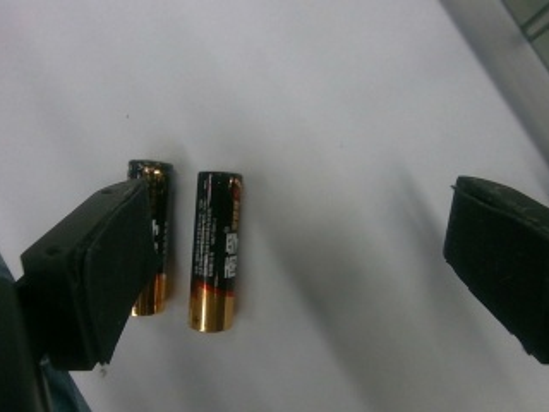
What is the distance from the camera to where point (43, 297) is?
0.208 feet

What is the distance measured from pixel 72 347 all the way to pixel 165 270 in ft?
0.191

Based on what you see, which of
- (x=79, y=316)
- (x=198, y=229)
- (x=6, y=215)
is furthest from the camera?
(x=6, y=215)

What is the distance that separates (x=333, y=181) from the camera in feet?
0.392

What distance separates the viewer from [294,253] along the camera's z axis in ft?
0.399

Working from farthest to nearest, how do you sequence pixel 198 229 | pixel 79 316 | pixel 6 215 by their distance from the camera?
pixel 6 215 > pixel 198 229 > pixel 79 316

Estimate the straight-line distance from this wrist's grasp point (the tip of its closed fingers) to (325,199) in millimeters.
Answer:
14

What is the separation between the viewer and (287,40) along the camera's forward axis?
0.394 ft

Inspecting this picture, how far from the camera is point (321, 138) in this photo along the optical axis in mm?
120

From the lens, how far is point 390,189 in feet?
0.385

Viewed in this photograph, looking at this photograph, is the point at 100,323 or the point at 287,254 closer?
the point at 100,323

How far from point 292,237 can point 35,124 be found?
100 mm

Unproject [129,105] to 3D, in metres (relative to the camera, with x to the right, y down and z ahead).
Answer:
(-0.050, -0.034, 0.127)

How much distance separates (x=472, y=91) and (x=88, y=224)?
11.2cm

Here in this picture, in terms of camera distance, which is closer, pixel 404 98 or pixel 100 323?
pixel 100 323

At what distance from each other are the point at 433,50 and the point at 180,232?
0.099 m

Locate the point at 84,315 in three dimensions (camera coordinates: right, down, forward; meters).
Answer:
(-0.034, 0.019, 0.066)

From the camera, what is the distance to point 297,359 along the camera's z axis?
12.3cm

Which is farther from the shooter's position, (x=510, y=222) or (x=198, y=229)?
(x=198, y=229)

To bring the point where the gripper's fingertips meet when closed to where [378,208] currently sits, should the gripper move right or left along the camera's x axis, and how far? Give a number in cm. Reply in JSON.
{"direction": "right", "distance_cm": 2.5}

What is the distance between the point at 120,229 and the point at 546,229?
83 millimetres

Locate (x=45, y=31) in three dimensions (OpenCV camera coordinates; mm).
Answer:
(-81, -62, 130)

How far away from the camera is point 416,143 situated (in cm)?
11.6

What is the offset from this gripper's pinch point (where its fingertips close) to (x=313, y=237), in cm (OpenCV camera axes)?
(0.4, 0.4, 0.8)

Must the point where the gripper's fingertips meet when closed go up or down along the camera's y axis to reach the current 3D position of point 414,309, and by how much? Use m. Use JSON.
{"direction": "down", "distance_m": 0.026}

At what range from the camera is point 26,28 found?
0.430 feet

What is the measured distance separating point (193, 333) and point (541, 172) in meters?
0.122
